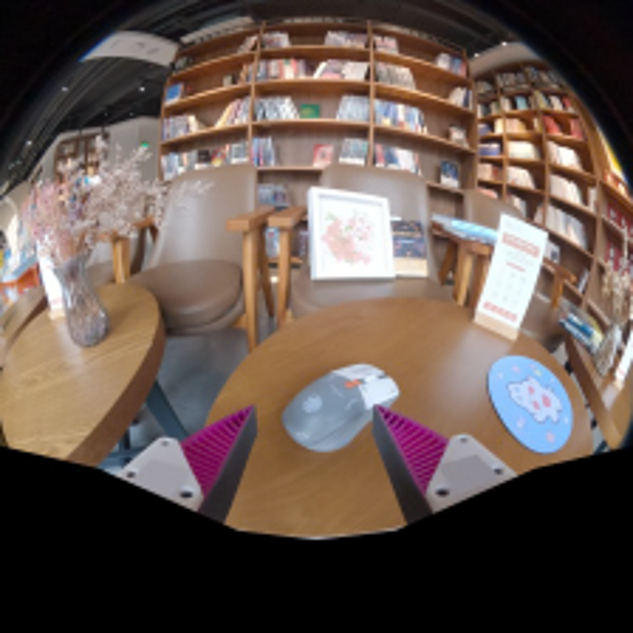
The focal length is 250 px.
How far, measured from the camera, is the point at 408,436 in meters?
0.11

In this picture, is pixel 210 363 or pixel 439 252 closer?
pixel 210 363

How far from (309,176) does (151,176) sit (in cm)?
438.8

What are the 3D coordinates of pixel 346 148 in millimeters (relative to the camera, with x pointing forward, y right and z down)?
(1443, 208, -1174)

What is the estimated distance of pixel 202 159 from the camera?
1.52 metres

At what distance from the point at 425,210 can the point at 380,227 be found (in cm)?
26.3

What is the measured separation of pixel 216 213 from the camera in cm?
88.6

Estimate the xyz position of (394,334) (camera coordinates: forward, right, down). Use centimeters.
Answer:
(36.6, 11.9, 3.0)

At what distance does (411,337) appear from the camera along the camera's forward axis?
36.1 cm

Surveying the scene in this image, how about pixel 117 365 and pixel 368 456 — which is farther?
pixel 117 365

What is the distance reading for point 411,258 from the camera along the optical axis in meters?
0.83

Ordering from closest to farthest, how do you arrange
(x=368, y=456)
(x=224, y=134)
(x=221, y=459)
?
(x=221, y=459)
(x=368, y=456)
(x=224, y=134)

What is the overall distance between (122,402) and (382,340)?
1.214ft

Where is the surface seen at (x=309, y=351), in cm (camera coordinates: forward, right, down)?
(32.6, -0.9, 4.8)

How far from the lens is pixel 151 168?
11.857 feet

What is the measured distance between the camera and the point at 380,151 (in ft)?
4.67

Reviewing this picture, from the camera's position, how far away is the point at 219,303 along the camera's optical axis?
0.65 m

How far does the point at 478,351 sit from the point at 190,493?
40.9cm

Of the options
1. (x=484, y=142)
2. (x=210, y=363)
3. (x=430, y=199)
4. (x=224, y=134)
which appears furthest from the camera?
(x=484, y=142)

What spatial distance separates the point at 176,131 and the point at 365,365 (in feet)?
7.21

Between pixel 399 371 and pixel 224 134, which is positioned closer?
pixel 399 371

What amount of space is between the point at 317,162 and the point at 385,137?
1.970 ft

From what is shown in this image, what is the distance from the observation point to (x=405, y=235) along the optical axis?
83.9 centimetres
